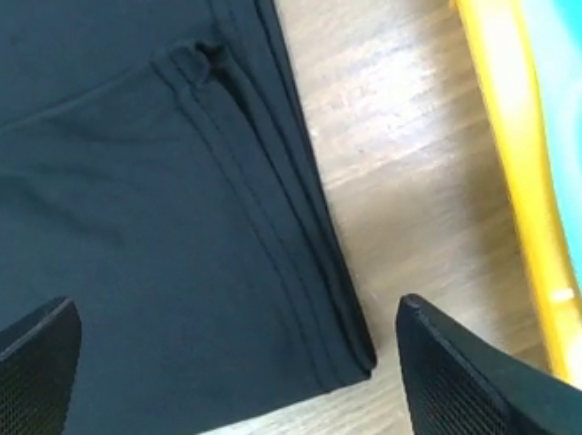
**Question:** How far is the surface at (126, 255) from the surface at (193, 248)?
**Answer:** 1.0 in

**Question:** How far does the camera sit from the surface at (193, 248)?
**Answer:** 9.4 in

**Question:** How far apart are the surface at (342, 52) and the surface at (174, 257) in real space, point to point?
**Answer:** 3.5 in

